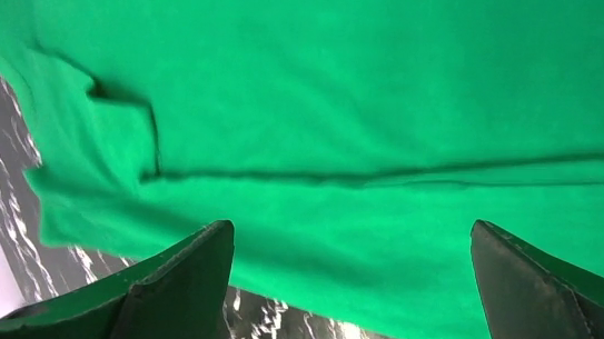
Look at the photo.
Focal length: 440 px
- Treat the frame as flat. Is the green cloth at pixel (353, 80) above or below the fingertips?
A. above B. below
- A
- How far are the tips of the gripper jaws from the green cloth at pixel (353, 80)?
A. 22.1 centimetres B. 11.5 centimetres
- B
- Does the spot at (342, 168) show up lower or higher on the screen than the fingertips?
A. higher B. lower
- A
